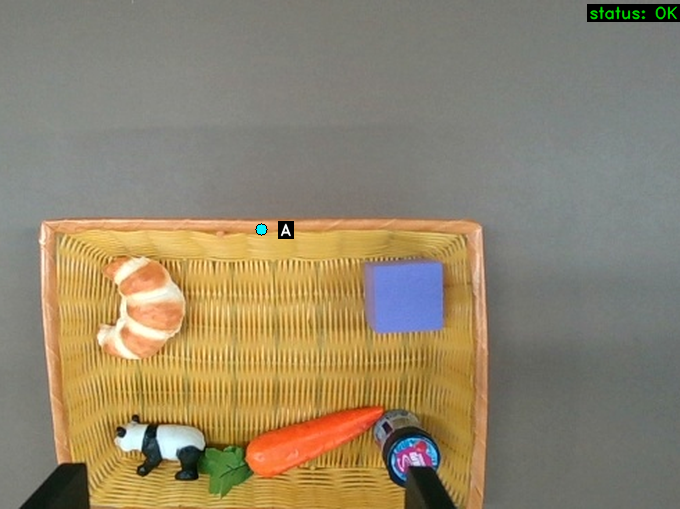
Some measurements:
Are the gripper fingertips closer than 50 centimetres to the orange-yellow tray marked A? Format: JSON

{"answer": true}

